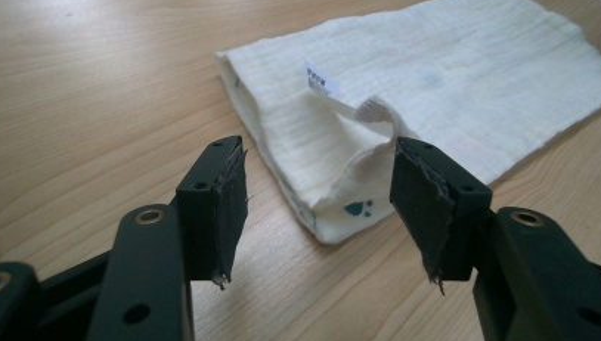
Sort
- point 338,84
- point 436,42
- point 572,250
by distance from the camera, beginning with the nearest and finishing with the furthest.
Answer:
point 572,250
point 338,84
point 436,42

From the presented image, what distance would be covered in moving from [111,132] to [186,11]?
0.391ft

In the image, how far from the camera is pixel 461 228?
0.08 metres

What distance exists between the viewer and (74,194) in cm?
14.3

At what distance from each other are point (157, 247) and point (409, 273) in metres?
0.12

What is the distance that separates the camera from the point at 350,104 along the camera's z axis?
190mm

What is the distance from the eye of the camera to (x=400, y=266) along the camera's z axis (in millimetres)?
147

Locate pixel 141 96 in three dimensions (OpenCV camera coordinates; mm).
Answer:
(-91, -42, 181)

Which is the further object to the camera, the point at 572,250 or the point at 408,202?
the point at 408,202

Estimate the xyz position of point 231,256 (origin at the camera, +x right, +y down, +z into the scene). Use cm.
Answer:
(-1.9, 2.4, 8.9)

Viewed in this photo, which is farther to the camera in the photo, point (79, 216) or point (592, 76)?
point (592, 76)

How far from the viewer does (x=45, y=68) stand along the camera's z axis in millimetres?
183

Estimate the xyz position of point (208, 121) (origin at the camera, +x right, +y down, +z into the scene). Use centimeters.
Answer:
(-5.1, -2.7, 17.8)

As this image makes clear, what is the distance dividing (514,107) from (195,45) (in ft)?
0.71

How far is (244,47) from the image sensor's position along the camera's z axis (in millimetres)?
200

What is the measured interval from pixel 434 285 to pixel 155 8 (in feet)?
0.83

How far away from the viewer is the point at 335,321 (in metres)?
0.13

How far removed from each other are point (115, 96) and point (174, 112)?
0.04 meters

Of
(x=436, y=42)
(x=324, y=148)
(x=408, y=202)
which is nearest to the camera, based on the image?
(x=408, y=202)

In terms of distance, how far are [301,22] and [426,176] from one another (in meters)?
0.20

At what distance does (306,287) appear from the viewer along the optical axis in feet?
0.45

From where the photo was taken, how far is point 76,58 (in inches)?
7.51

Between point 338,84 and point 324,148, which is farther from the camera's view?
point 338,84
